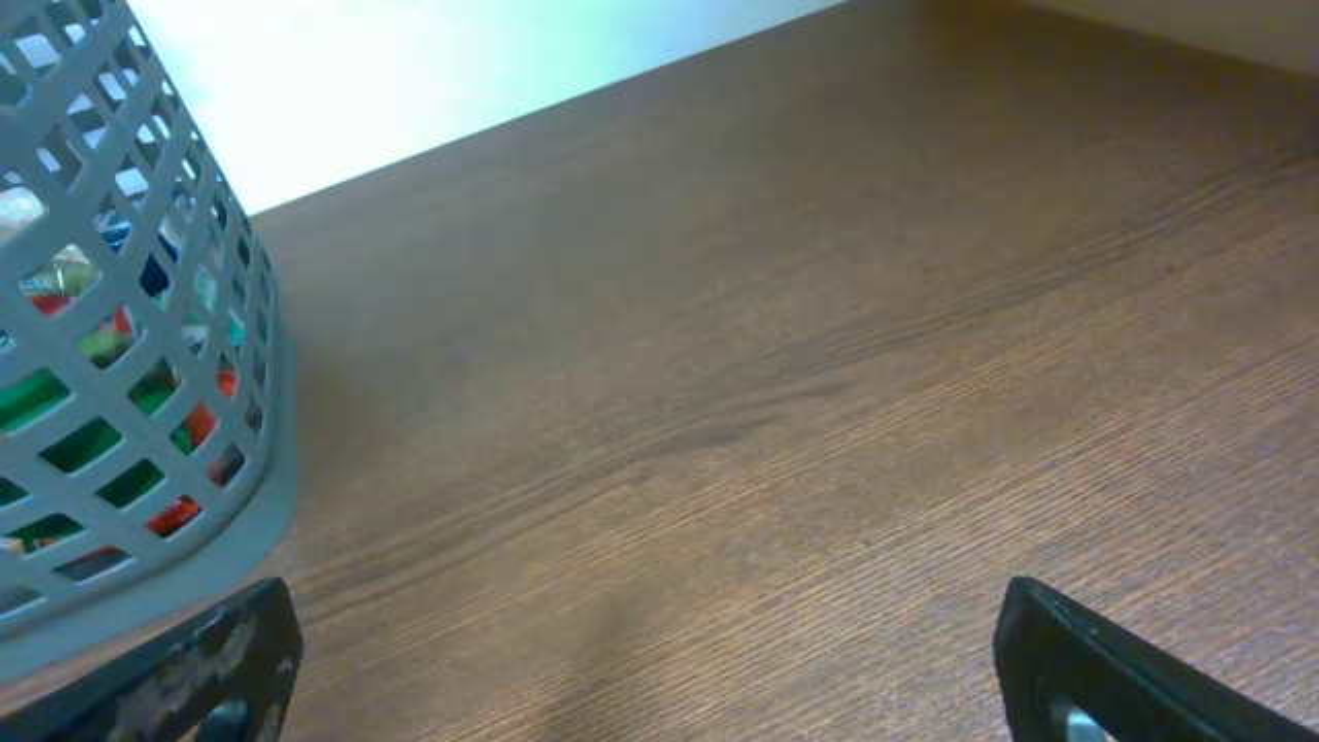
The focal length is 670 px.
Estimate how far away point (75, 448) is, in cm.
22.1
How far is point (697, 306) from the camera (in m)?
0.359
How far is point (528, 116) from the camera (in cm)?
58.7
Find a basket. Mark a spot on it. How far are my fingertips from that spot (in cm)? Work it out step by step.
Where the fingertips would meet: pixel (652, 614), depth ~ 9.5 cm
Basket: pixel (145, 353), depth ~ 22.4 cm
Forward = object depth - fingertip depth = 22.4 - 9.5 = 12.9 cm
Right of the fingertips ~ -17.2 cm
Down from the fingertips ~ -4.0 cm
Total distance = sqrt(forward**2 + right**2 + down**2) = sqrt(12.9**2 + (-17.2)**2 + (-4.0)**2) = 21.9 cm
